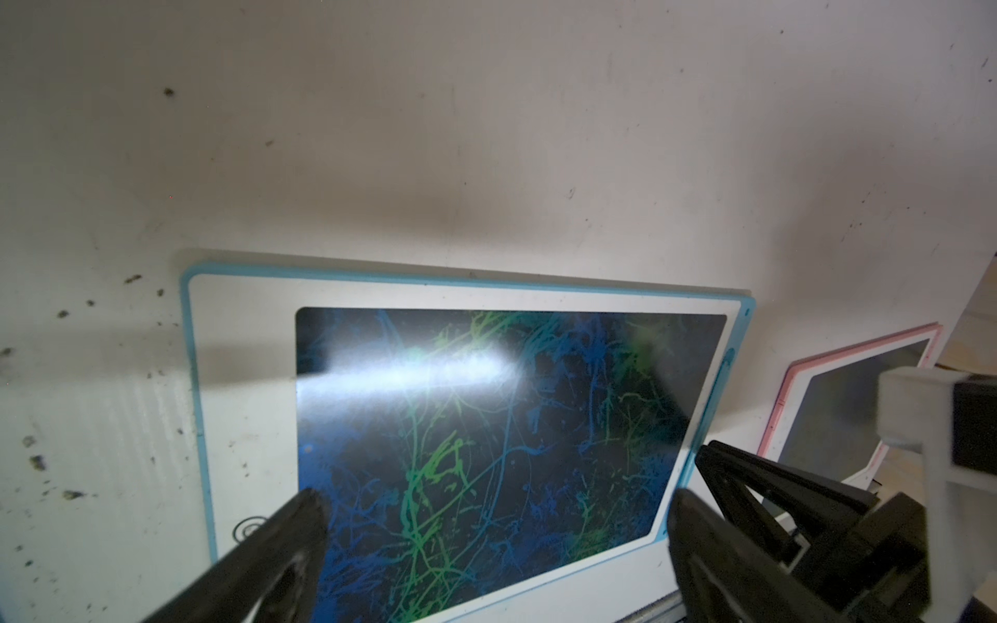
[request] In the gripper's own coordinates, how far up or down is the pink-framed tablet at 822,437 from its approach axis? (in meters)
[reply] Down: 0.182 meters.
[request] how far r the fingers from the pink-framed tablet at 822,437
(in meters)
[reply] Approx. 0.429 meters.
